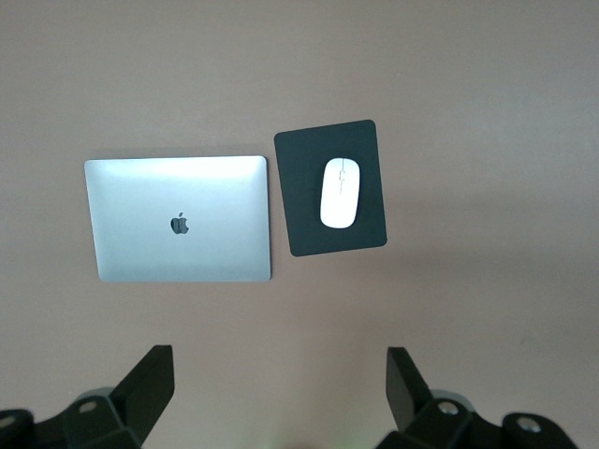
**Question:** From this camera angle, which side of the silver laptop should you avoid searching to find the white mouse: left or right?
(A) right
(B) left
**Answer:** B

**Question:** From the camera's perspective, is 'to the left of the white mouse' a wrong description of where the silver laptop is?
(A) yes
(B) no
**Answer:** B

